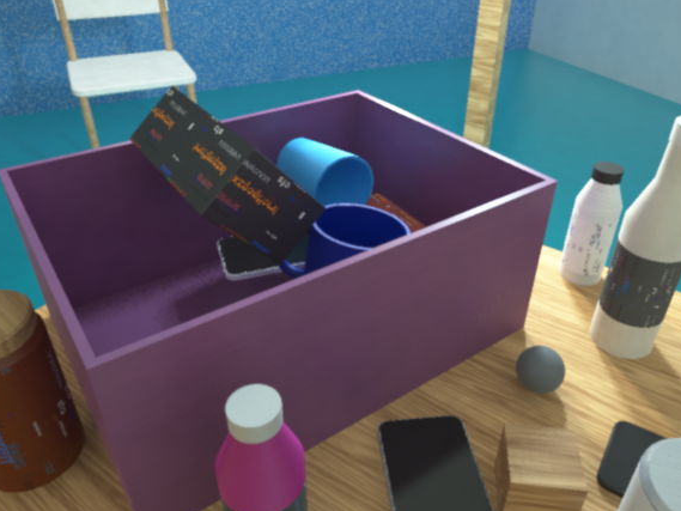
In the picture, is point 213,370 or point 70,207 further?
point 70,207

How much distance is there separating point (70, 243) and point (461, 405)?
16.27 inches

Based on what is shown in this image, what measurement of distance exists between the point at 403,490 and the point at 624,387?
24.1cm

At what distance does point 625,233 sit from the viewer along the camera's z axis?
512 mm

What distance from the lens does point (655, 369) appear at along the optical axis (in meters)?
0.548

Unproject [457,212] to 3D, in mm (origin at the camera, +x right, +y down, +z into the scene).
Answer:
(127, -47, 617)

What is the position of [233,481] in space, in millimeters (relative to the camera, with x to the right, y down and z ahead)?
(-59, 125, 320)

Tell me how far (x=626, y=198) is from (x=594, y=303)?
1941 mm

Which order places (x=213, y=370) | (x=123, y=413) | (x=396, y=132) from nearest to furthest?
(x=123, y=413) < (x=213, y=370) < (x=396, y=132)

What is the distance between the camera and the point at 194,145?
0.474 metres

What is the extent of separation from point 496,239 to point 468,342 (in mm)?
112

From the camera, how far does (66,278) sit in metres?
0.600

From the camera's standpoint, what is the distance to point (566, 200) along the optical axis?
91.09 inches

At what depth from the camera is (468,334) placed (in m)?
0.539

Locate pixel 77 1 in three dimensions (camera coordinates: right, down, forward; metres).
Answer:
(-1.018, -0.982, 2.230)

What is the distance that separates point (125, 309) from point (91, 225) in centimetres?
9.6

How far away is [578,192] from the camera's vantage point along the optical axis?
237.4cm

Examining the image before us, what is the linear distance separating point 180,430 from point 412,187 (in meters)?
0.397

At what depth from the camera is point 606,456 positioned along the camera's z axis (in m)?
0.458

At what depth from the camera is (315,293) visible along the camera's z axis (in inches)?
15.44

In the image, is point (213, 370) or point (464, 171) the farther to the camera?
point (464, 171)

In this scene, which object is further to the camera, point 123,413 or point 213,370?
point 213,370

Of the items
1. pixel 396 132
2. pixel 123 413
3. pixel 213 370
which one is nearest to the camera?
pixel 123 413
